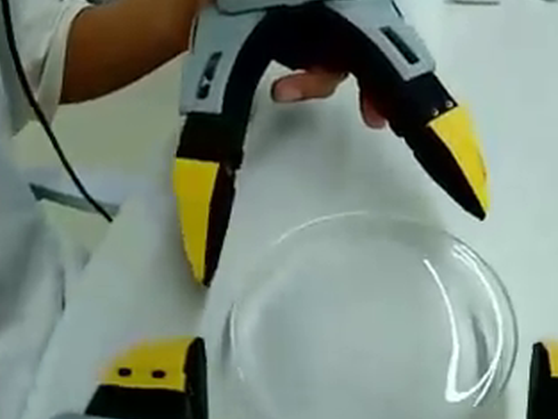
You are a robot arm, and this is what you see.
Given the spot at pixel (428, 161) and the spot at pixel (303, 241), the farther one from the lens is the spot at pixel (303, 241).
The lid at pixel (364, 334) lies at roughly 5.6 inches from the camera.
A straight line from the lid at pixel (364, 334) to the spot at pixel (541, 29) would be 20.1 inches long.
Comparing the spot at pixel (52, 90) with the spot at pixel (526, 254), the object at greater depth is the spot at pixel (52, 90).
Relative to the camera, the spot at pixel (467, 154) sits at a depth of 5.5 inches.
